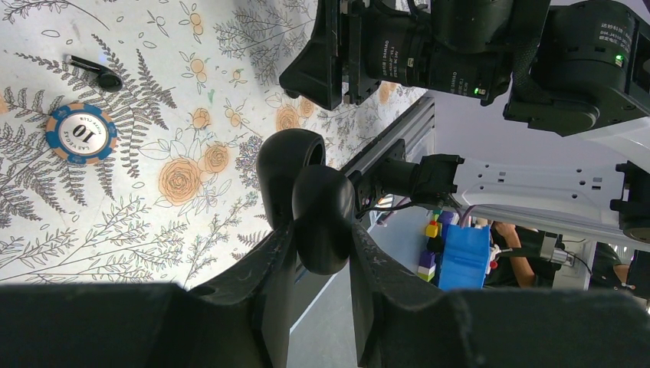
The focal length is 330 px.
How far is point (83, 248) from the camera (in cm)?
22.9
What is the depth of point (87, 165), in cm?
22.3
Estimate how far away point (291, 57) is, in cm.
37.2
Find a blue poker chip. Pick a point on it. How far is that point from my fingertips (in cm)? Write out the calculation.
Where the fingertips would meet: pixel (321, 229), depth ≈ 14.9 cm
Blue poker chip: pixel (80, 128), depth ≈ 21.4 cm
Forward = object depth - fingertip depth = 21.4 - 14.9 = 6.5 cm
Right of the fingertips ≈ -16.0 cm
Down from the fingertips ≈ -5.7 cm
Distance = √(forward² + right² + down²) = √(6.5² + (-16.0)² + (-5.7)²) = 18.2 cm
